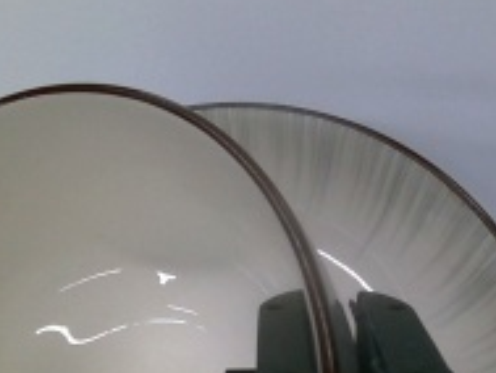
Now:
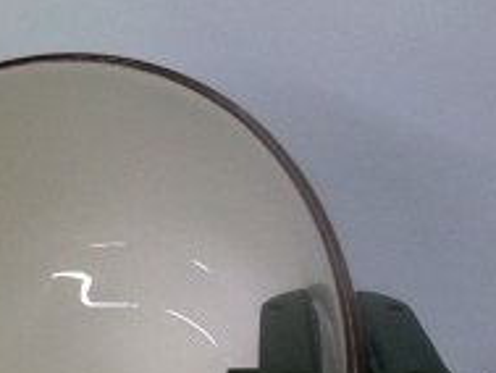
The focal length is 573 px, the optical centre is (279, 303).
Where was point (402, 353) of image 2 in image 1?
on the gripper
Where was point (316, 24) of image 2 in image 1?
out of view
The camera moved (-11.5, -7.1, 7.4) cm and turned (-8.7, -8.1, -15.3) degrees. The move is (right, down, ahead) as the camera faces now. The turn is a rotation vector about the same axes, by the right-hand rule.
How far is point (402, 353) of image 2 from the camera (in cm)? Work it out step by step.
Match in image 1: it moves with the camera, so can't triangulate
Depth by eye ~ 8.2 cm
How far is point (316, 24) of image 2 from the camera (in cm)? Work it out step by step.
Match in image 1: out of view, so can't triangulate
Depth by eye ~ 17.6 cm
